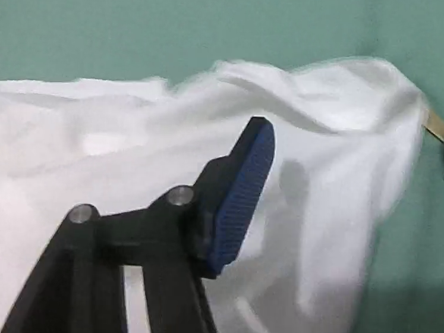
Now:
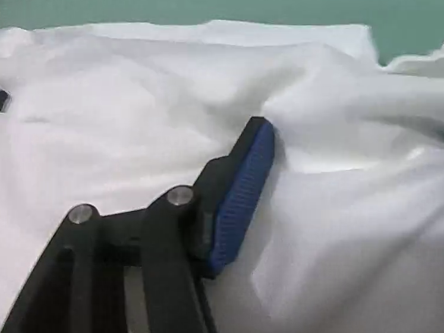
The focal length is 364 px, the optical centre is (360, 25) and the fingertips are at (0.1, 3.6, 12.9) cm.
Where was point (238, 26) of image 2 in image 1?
[94, 83]
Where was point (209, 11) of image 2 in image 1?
[70, 70]
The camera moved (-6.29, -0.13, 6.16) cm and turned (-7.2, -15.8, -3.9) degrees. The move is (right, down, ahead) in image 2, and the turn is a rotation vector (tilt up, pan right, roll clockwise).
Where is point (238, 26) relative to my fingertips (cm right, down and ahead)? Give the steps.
Match in image 1: (94, 83)
Lens distortion: too large to triangulate
Depth by eye ≈ 16.5 cm
Right of the camera ≈ -5.7 cm
Down from the camera ≈ 0.0 cm
From the fingertips = (right, down, depth) - fingertips = (-5.7, 0.0, 16.5) - (0.1, 3.6, 12.9) = (-5.8, -3.6, 3.6) cm
Would closing now pinch that exact spot? no
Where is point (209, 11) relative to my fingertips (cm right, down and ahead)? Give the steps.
Match in image 1: (70, 70)
Lens distortion: too large to triangulate
Depth by eye ≈ 18.3 cm
Right of the camera ≈ -8.1 cm
Down from the camera ≈ -0.8 cm
From the fingertips = (right, down, depth) - fingertips = (-8.1, -0.8, 18.3) - (0.1, 3.6, 12.9) = (-8.2, -4.4, 5.4) cm
Would closing now pinch that exact spot? no
